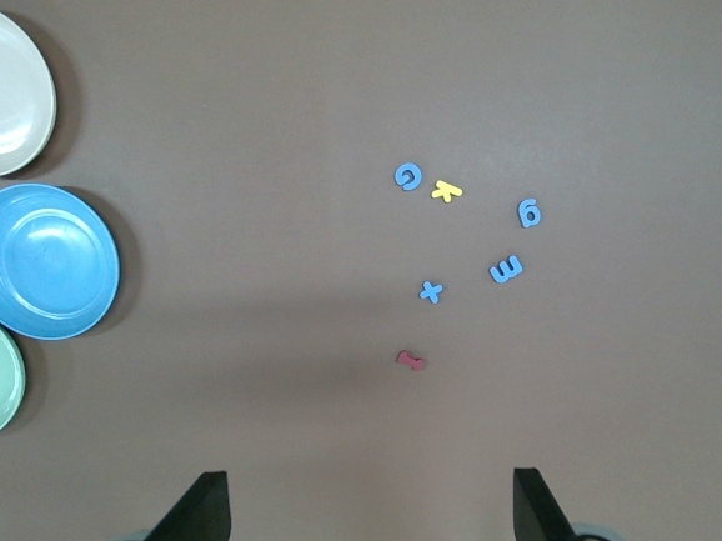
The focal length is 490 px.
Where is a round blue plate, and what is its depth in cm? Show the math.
Location: (59, 259)
Edge pixels: (59, 189), (59, 339)
Apparent size = 339 - 189 = 150 px
True size ~ 19.1 cm
Distance from the camera = focal length * true size / apparent size = 490 * 19.1 / 150 = 62.4 cm
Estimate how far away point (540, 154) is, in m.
0.584
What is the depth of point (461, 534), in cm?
67.5
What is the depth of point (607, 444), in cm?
64.5
